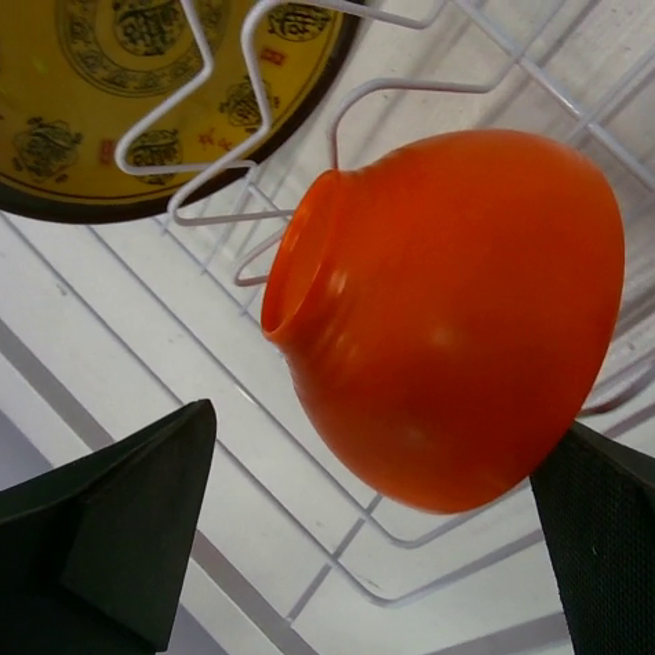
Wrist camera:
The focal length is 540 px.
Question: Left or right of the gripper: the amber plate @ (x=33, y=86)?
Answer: Left

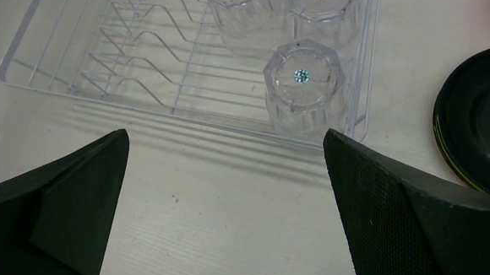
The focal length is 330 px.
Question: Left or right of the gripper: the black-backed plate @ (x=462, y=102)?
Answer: Right

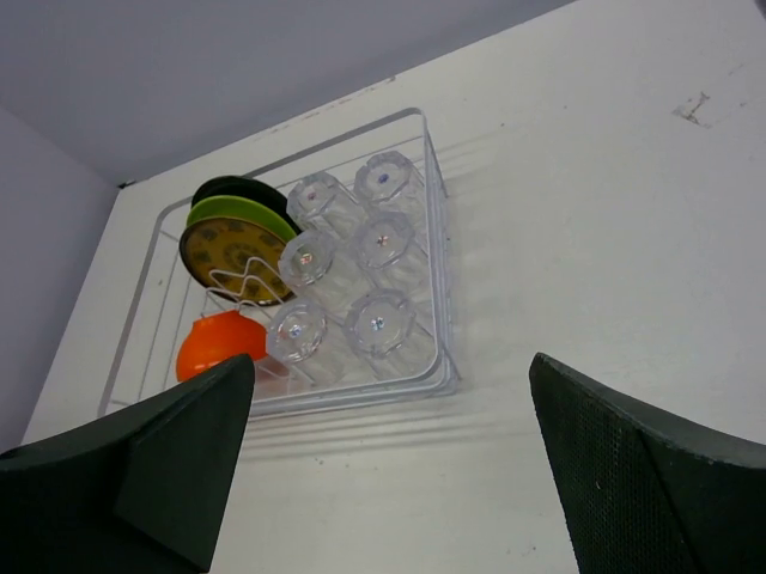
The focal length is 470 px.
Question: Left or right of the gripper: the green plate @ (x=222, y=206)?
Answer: Left

